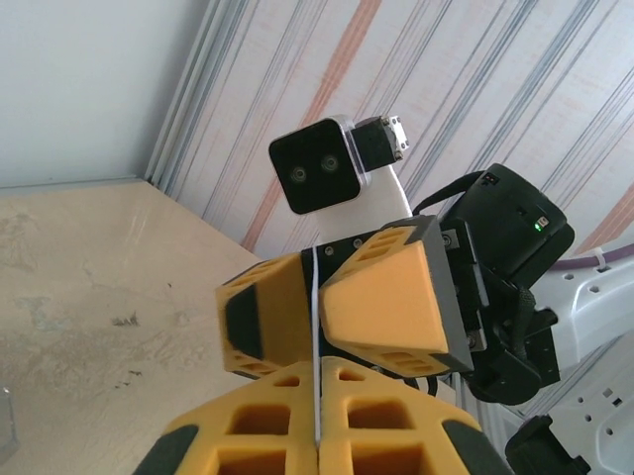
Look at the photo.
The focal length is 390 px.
What's the distance between the surface at x=517, y=372 and the surface at x=589, y=223? Round it.

About 51 cm, straight-line.

How far into the scene is the surface at x=107, y=340, counting from the camera? Round it.

Its depth is about 40 cm.

How much more distant than the surface at x=332, y=419 is the surface at x=42, y=395? Round it.

Something like 26 cm.

Determine whether the surface at x=517, y=372 is positioned at a distance of less than 20 cm from the camera. Yes or no?

No

dist the surface at x=212, y=254 to the surface at x=42, y=395? Round it.

I get 35 cm.

